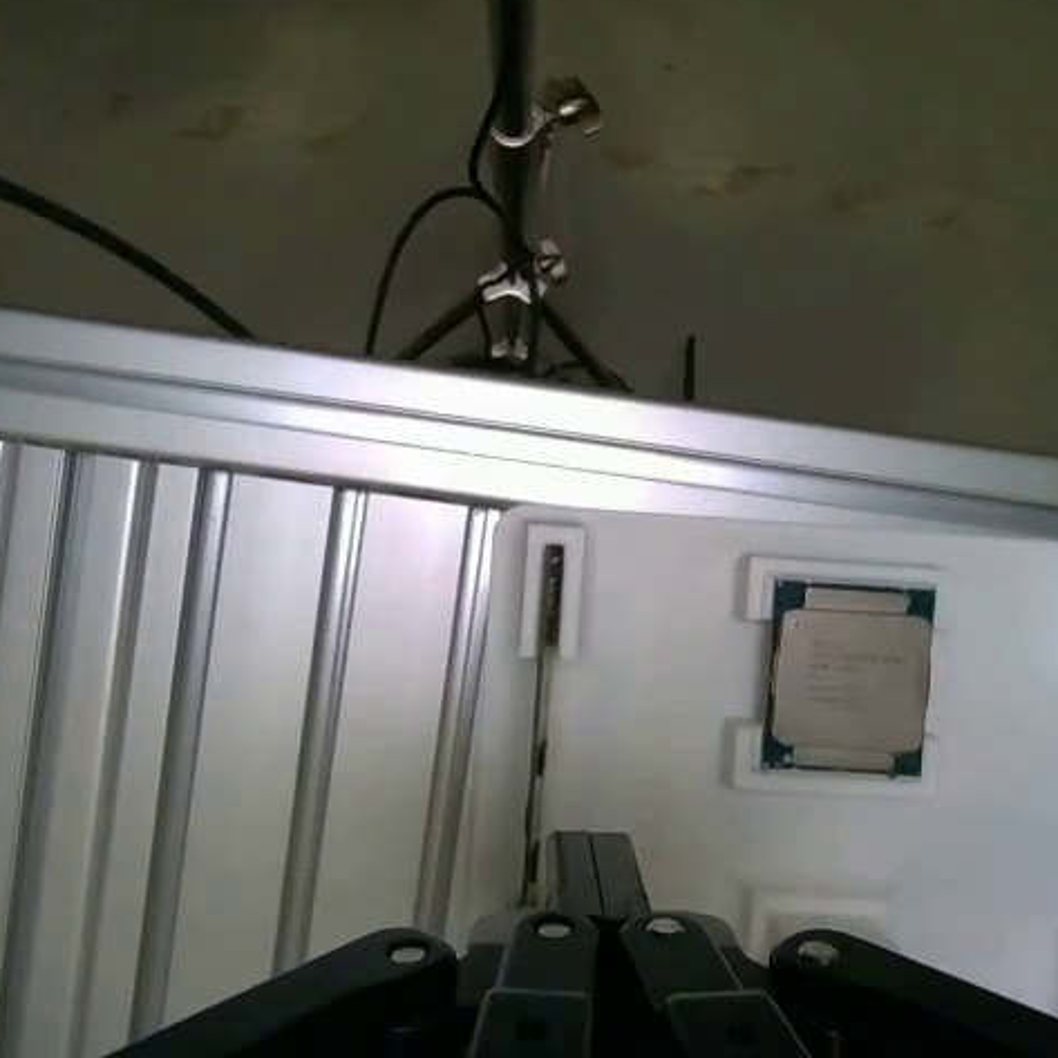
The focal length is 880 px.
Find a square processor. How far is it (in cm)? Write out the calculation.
Position in the image: (848, 683)
Endpoints: (842, 770), (855, 587)
Apparent span = sqrt((855 - 842)**2 + (770 - 587)**2) = 183 px
True span ~ 5.1 cm
Depth = focal length * true span / apparent span = 880 * 5.1 / 183 = 24.5 cm
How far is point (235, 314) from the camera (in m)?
1.097
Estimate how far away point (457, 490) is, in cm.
25.7
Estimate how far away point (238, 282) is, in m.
1.098
